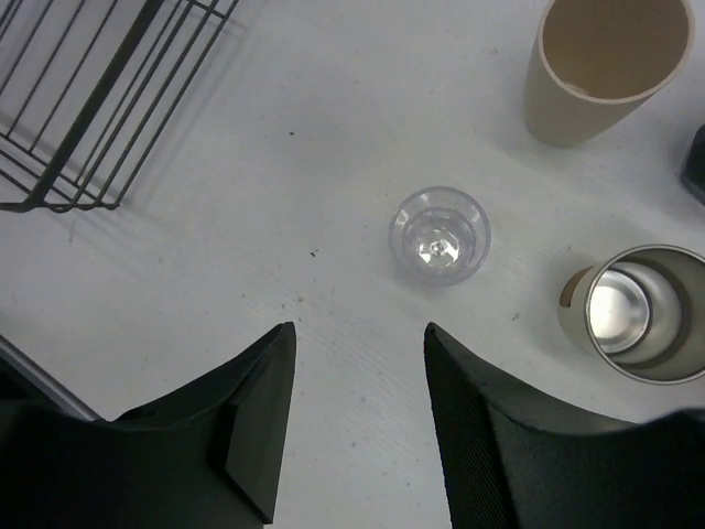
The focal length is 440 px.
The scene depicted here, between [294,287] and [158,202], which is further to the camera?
[158,202]

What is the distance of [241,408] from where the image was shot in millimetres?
83

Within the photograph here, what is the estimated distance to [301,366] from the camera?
0.354 meters

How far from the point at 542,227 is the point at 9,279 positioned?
486 mm

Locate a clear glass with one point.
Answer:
[438, 235]

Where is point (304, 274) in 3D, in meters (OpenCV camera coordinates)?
(-0.047, 0.003, 0.359)

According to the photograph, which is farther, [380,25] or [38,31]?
[38,31]

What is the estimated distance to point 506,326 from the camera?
32.8cm

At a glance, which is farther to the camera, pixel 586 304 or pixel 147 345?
pixel 147 345

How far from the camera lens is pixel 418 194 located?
345 mm

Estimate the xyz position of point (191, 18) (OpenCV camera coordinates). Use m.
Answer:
(-0.158, -0.234, 0.397)

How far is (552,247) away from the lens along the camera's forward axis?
0.326 m

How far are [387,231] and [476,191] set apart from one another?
77mm

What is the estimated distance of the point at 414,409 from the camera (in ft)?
1.104

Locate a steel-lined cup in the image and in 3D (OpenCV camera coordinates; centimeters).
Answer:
[633, 314], at (19.9, 3.2, 31.3)

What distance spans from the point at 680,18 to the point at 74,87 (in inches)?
19.03

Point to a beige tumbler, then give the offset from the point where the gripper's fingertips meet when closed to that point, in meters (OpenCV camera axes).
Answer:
[606,66], offset (0.166, -0.155, 0.138)

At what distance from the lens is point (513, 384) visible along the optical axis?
91 millimetres

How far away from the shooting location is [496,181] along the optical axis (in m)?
0.337

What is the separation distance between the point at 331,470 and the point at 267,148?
0.272m
